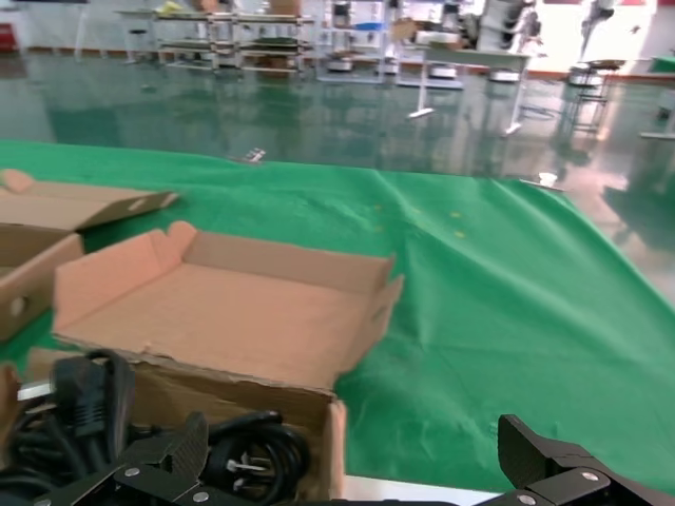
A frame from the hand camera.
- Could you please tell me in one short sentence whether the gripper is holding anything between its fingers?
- No, the gripper's fingers are open with nothing held between them.
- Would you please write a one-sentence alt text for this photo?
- Open cardboard boxes, one with black cables inside, sit on a green cloth in front of a robot gripper in a large workshop.
- Could you tell me how far apart the point at (49, 95) and the plug at (248, 453) really are?
- 4.97 m
- Estimate depth: the plug at (248, 453).
- 0.25 m
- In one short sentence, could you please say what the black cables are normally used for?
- Cables like these are normally used to connect electrical devices to power or to each other.
